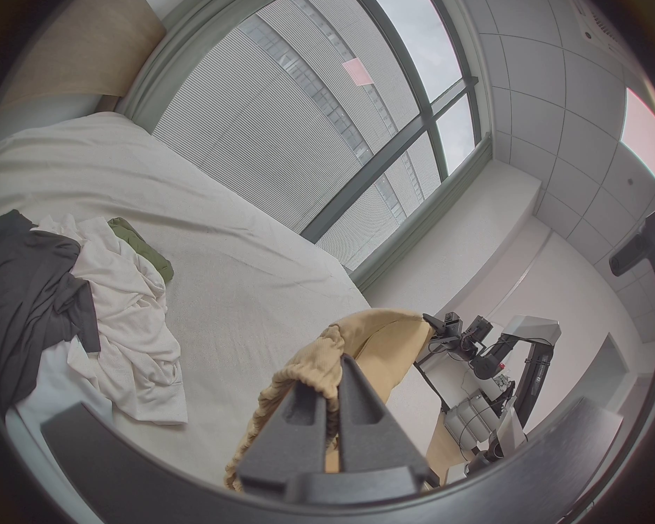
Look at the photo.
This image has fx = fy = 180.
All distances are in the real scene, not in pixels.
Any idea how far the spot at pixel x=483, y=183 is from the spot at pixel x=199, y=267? Best guess: 2886 mm.
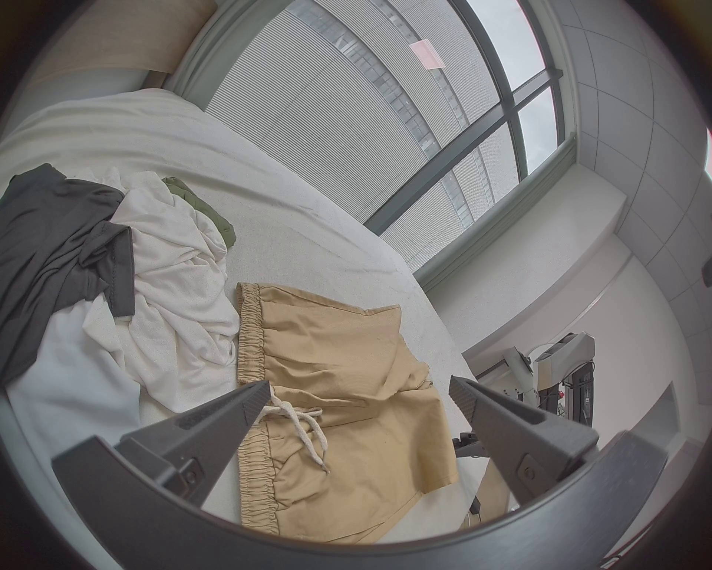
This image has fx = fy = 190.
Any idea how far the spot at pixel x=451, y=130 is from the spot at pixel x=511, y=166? Best guess: 846 mm.
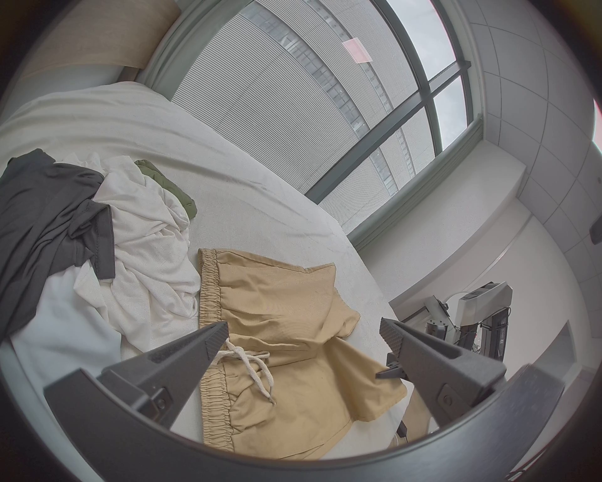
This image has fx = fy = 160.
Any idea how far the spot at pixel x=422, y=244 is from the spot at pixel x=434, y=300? Best guess: 822 mm.
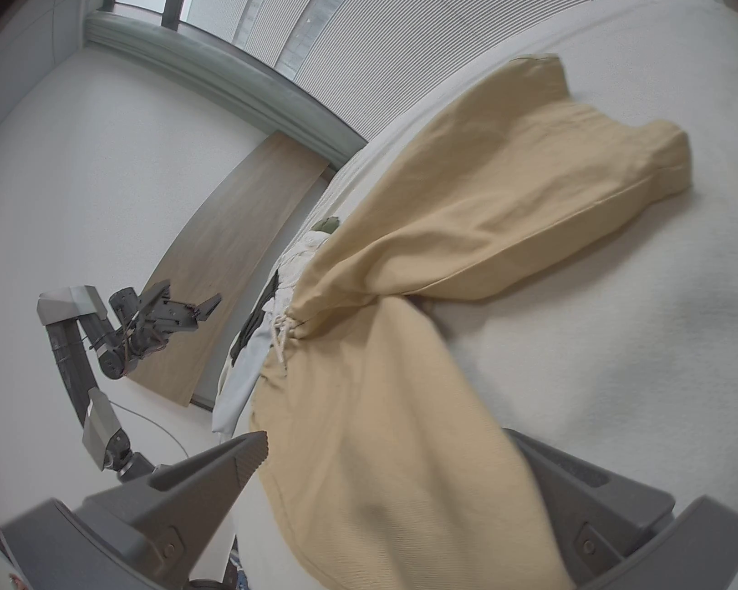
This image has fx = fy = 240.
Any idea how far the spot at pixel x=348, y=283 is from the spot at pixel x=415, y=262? Best guess: 57 mm.
